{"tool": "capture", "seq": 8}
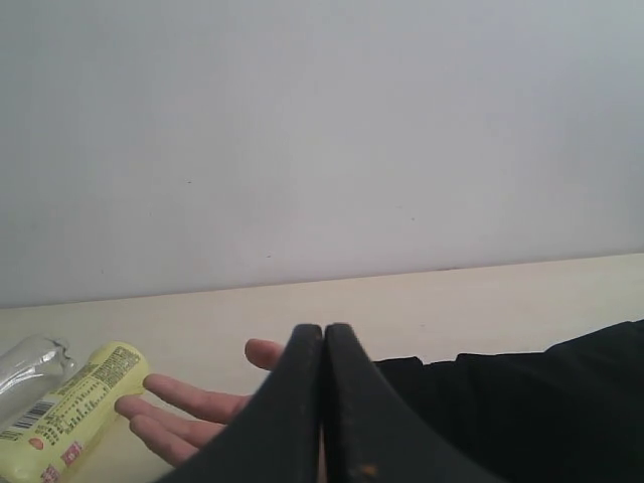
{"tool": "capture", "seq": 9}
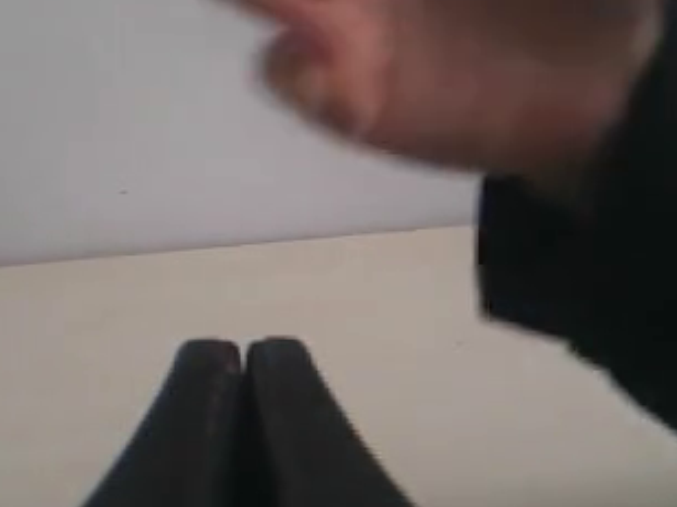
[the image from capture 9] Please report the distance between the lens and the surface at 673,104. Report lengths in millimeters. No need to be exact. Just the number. 262
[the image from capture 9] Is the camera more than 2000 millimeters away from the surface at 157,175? no
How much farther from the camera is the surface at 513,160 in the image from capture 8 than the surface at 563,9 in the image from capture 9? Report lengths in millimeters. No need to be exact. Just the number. 409
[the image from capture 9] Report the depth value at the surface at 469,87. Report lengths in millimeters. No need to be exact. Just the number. 251
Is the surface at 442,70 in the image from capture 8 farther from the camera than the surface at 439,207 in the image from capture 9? no
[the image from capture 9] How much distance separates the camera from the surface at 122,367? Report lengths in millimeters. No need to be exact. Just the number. 593
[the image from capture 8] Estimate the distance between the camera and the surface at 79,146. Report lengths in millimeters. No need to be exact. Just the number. 653
